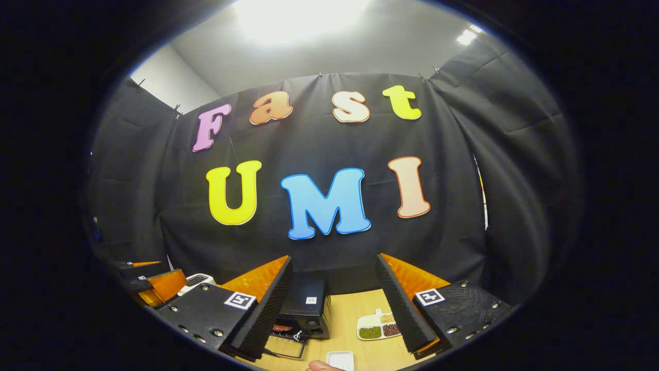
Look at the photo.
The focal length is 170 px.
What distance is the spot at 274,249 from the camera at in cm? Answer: 60.8 centimeters.
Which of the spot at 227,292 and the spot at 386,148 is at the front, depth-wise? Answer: The spot at 227,292.
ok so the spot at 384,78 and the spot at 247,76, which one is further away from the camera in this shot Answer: The spot at 247,76.
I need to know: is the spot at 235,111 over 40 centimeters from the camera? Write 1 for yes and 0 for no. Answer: 1
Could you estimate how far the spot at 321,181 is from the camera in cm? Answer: 65.1 centimeters.
